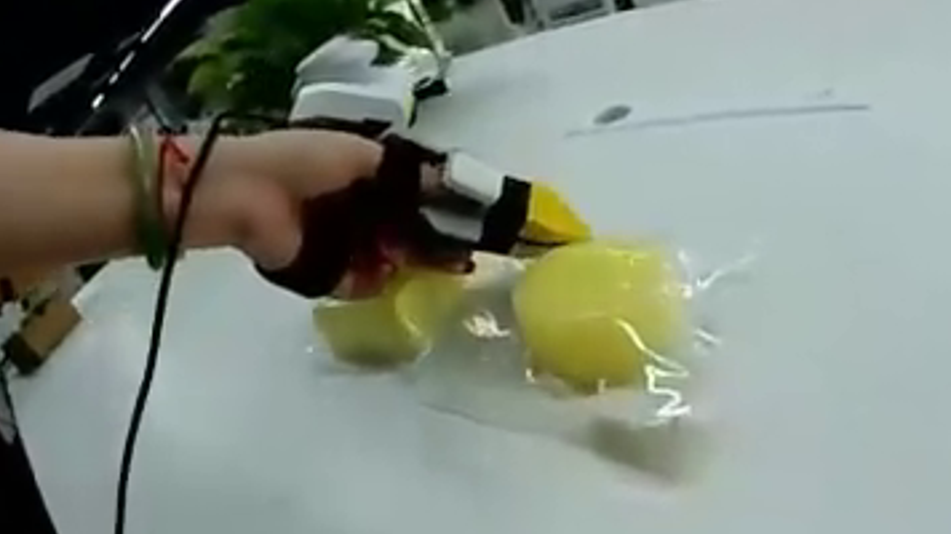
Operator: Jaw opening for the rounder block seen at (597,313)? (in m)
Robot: Approximately 0.082 meters
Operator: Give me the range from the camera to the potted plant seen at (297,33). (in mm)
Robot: Approximately 668 millimeters
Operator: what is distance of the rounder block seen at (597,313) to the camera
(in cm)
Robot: Approximately 24.8 centimeters
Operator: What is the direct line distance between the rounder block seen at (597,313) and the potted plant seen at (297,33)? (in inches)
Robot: Approximately 26.4 inches
